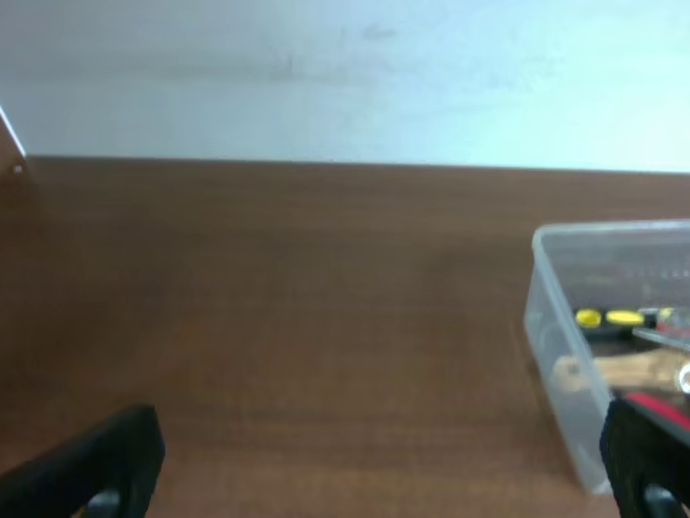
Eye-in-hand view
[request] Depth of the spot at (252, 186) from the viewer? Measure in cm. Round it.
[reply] Approximately 63 cm.
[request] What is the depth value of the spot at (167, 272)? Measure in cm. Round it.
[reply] 51 cm from the camera.
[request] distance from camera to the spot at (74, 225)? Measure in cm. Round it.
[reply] Close to 58 cm.
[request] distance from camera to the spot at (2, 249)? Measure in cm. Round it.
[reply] Close to 56 cm.
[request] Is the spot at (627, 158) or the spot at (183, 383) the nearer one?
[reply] That's the spot at (183, 383).
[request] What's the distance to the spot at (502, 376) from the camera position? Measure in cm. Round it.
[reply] I'd estimate 38 cm.
